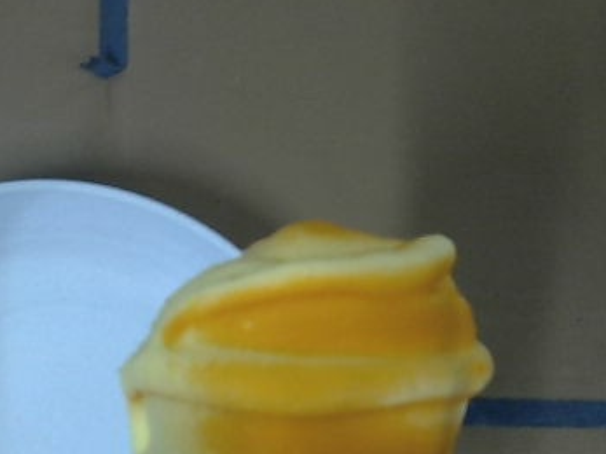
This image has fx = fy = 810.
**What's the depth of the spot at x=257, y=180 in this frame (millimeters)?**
About 285 millimeters.

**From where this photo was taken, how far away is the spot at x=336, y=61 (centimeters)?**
Approximately 28.5 centimeters.

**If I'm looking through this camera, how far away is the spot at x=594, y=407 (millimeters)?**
It's 292 millimeters away.

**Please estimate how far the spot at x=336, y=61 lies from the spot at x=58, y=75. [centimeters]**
About 9.6 centimeters.

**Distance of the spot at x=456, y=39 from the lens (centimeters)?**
Close to 28.7 centimeters.

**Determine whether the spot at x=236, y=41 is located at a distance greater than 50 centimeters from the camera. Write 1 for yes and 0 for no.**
0

